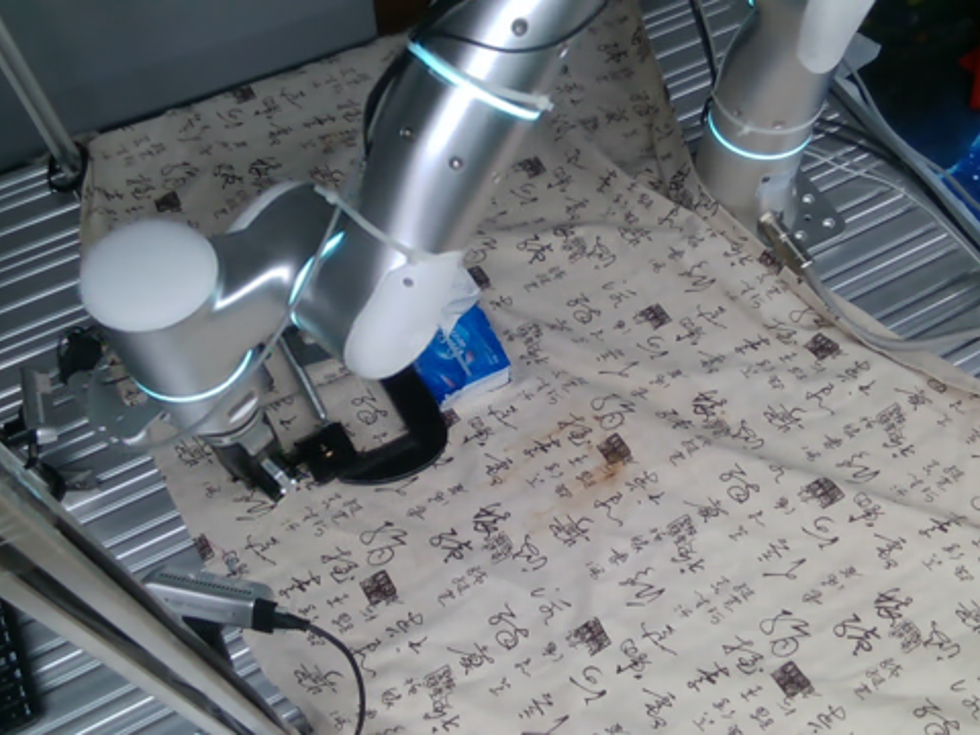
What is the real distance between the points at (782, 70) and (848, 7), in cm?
9.7
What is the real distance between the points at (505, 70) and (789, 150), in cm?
57.8
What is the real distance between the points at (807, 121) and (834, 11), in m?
0.178
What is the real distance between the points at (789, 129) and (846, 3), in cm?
18.2
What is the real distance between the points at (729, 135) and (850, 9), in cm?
21.2
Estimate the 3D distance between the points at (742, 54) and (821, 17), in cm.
12.4
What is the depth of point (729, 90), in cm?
105.1
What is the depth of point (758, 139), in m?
1.074
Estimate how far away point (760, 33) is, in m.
0.974
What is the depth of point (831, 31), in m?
0.925
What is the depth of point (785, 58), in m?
0.971
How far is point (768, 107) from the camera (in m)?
1.030
